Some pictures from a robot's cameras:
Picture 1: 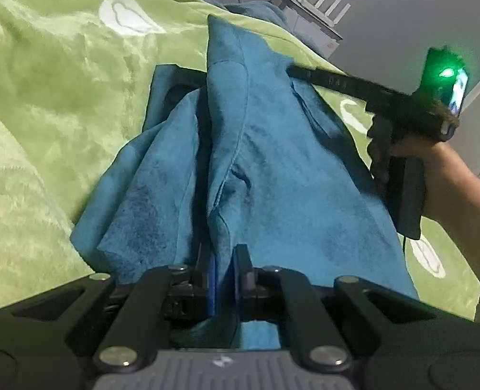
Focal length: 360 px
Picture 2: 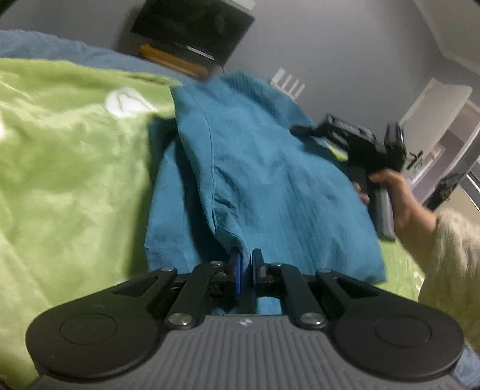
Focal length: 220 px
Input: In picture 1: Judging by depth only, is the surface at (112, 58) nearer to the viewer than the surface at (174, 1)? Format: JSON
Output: {"estimate": true}
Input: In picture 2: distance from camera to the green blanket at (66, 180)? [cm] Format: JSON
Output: {"estimate_cm": 19.8}
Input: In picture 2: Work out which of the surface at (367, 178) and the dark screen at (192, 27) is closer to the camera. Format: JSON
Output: {"estimate": "surface at (367, 178)"}
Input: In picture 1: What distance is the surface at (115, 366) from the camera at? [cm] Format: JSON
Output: {"estimate_cm": 5.8}
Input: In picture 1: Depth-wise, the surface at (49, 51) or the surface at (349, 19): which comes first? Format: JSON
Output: {"estimate": "surface at (49, 51)"}
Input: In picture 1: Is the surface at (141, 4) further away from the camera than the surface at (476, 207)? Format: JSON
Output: {"estimate": true}
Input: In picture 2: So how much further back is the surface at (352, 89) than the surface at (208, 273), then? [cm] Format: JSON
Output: {"estimate_cm": 182.5}
